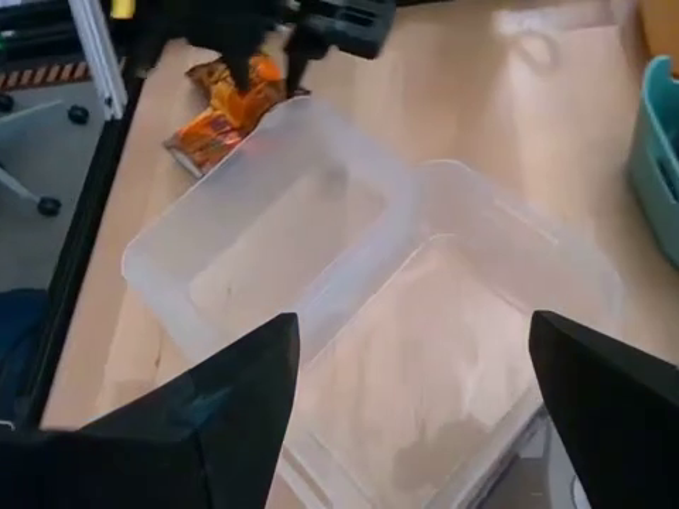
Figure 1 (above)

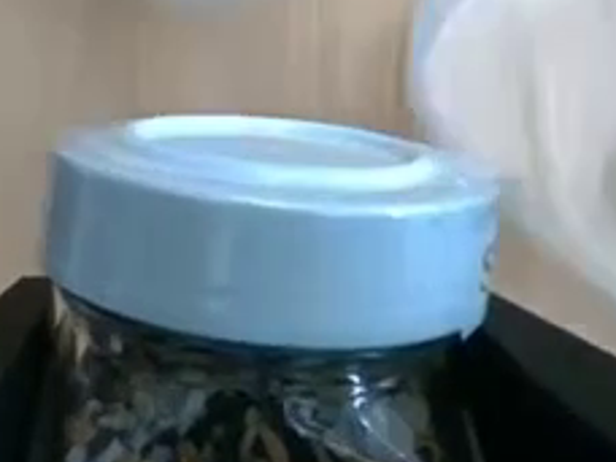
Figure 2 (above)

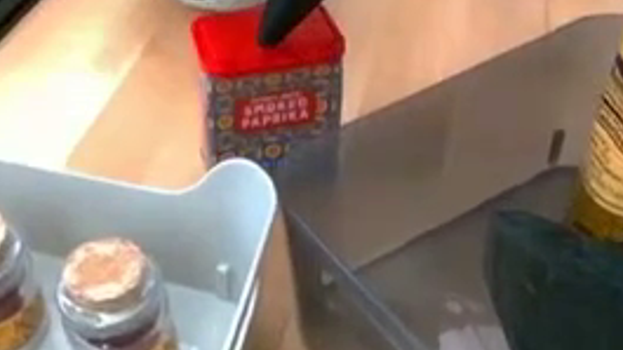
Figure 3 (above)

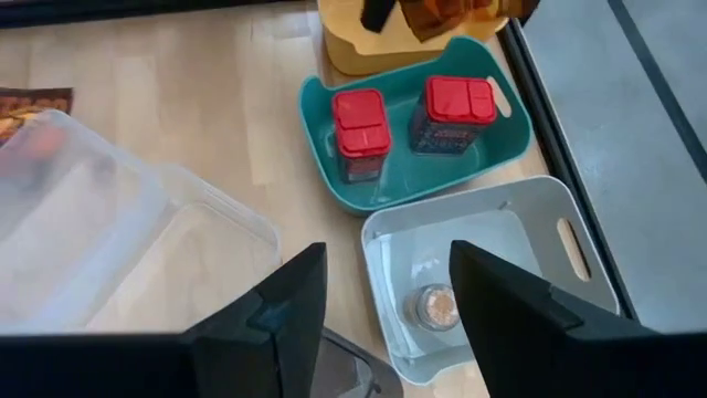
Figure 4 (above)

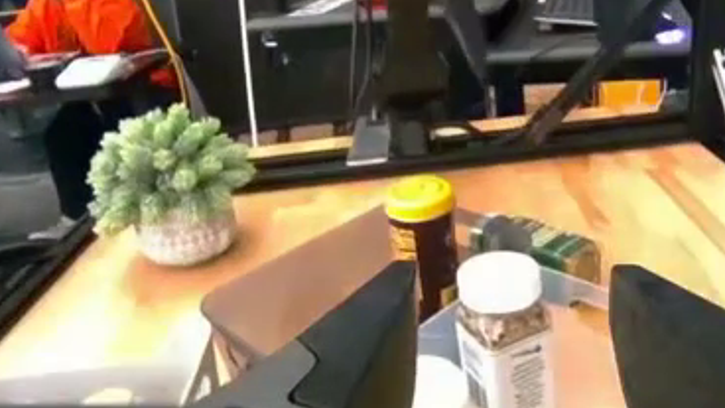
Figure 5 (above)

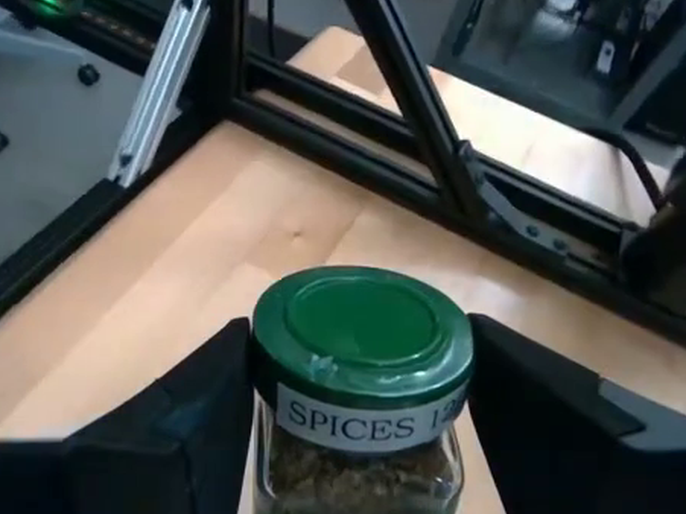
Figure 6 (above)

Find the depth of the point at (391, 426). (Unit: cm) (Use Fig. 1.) 30.2
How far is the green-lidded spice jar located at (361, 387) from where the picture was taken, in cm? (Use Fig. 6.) 8.2
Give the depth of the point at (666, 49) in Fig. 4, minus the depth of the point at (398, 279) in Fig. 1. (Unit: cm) 125.2
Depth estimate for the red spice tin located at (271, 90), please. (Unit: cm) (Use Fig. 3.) 34.4
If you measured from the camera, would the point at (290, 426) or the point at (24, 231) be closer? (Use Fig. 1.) point at (290, 426)
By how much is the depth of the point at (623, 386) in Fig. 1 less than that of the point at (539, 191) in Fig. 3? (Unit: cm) 32.6
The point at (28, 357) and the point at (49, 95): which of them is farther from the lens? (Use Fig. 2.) point at (49, 95)
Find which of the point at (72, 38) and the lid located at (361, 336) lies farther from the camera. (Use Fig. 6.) point at (72, 38)
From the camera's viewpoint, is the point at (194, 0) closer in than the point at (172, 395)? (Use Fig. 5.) No
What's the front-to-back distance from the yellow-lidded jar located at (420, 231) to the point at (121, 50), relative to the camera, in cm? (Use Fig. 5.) 193.5
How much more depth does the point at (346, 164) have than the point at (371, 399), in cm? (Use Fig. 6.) 30.0
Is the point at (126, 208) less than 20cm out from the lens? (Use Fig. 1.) No
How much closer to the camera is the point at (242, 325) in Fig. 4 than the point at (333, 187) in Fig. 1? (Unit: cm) 32.6
